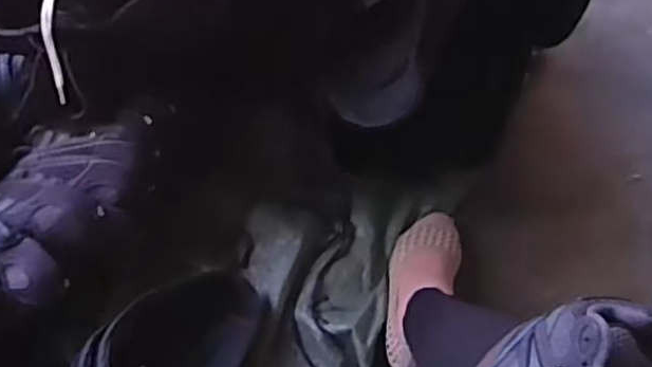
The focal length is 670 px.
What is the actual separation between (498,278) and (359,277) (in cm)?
19.3

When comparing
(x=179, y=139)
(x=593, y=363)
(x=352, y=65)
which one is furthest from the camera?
(x=179, y=139)

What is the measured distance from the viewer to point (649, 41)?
115.9 centimetres

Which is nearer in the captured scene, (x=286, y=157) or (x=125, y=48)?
(x=125, y=48)

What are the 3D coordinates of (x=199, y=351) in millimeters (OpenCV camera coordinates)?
(-168, 224, 874)

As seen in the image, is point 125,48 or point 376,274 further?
point 376,274

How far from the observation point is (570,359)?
0.426m

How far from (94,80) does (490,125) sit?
521 millimetres

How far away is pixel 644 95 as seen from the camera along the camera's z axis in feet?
3.571

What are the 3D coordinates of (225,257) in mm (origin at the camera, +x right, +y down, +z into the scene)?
(-138, 104, 924)

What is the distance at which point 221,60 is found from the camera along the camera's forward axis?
0.886m

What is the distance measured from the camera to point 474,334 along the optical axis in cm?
58.9

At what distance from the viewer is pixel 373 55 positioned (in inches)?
29.95

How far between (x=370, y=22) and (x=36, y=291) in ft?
1.608

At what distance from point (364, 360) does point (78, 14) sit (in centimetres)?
51.6

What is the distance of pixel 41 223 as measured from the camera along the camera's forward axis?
0.809 metres

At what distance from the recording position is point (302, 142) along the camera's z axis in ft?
3.093

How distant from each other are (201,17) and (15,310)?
42.2 cm

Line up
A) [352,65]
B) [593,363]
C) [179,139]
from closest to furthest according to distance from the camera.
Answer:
[593,363] → [352,65] → [179,139]

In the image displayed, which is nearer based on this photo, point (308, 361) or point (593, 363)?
point (593, 363)

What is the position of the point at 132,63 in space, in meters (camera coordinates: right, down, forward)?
(-0.229, -0.138, 0.829)

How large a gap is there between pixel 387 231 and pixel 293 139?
19.2 centimetres

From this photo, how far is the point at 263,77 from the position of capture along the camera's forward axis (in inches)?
35.82
